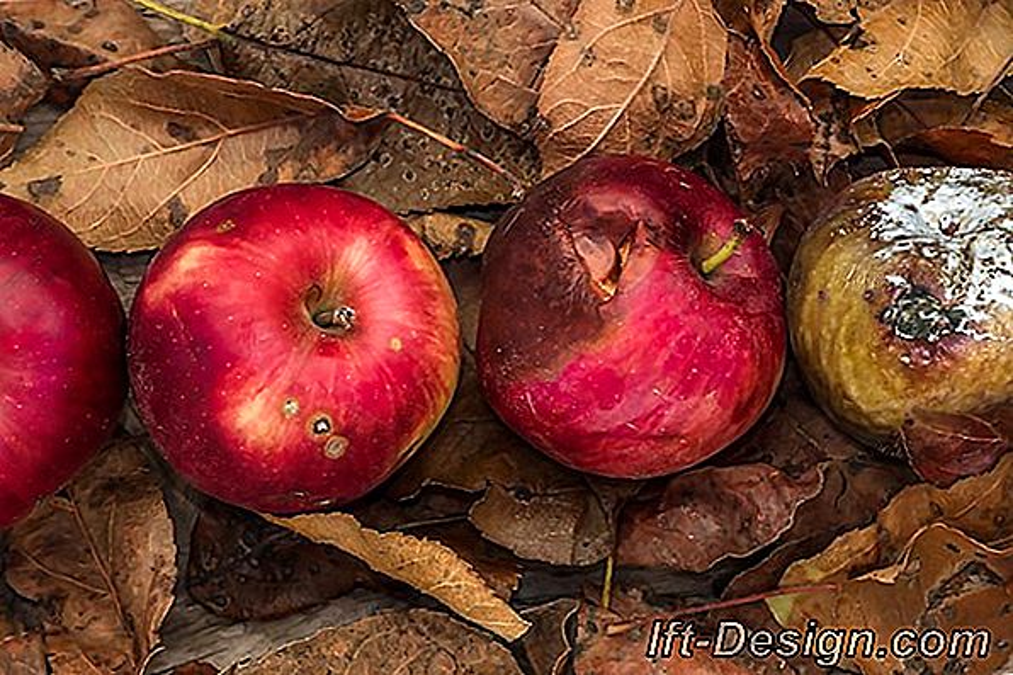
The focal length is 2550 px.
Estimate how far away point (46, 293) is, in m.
0.559
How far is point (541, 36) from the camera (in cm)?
59.8
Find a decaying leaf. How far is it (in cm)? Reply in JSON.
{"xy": [395, 650], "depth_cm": 59.0}
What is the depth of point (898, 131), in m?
0.626
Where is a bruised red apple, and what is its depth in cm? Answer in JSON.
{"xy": [293, 349], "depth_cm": 54.8}
